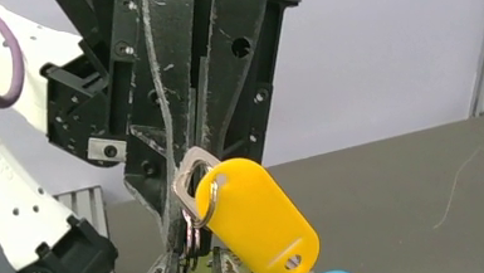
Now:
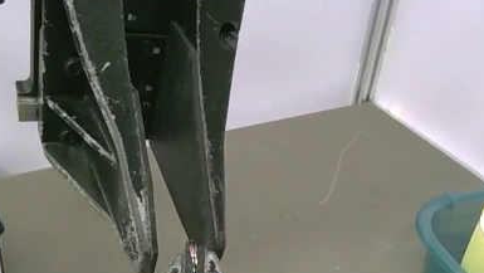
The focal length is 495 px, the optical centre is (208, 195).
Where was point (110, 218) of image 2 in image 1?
moved
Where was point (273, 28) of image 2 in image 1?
[379, 45]
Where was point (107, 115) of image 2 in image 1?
moved
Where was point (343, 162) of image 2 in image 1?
[460, 182]
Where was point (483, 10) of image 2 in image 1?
out of view
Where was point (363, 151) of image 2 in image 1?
[483, 169]
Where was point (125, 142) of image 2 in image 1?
moved
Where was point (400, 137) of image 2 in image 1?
out of view
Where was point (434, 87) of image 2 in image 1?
out of view
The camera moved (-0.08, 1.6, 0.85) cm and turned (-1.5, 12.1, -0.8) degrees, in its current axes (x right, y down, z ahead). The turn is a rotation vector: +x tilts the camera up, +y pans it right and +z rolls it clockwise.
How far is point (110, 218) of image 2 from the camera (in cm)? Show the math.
Match in image 1: it moved, so can't triangulate
Depth ≈ 17.7 cm
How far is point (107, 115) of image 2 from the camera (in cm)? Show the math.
Match in image 1: it moved, so can't triangulate
Depth ≈ 15.4 cm
